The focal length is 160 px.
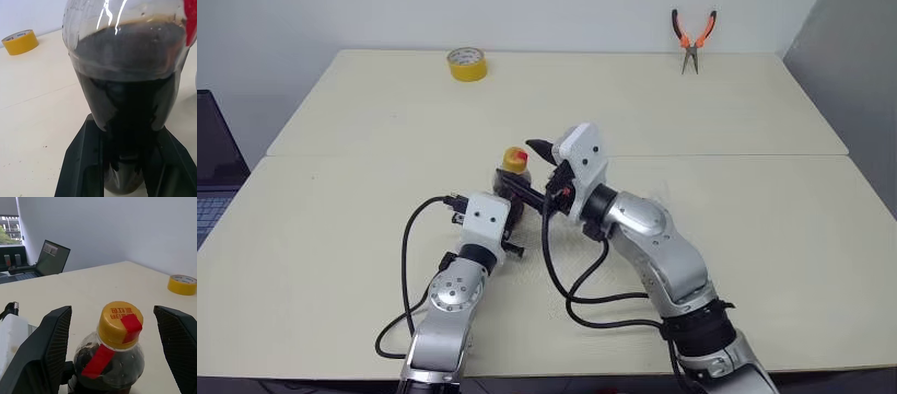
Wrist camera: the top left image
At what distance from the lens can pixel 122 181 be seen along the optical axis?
0.08m

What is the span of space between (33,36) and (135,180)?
532mm

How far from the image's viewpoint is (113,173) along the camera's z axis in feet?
0.25

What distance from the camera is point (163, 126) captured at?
7.8cm

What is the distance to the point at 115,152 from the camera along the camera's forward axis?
6.8cm

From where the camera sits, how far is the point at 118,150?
67 mm

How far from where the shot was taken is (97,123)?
6.9 cm

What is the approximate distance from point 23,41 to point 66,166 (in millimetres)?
511

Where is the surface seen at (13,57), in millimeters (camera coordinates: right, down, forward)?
(-249, -120, 485)

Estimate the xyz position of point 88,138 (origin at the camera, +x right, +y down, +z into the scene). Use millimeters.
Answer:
(-4, 17, 68)

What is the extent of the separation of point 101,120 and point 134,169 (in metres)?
0.03

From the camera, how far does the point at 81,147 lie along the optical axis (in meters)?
0.07

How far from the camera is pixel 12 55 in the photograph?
1.646 ft

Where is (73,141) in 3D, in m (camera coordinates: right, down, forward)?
(-0.011, 0.019, 0.071)

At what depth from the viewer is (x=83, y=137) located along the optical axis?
69mm
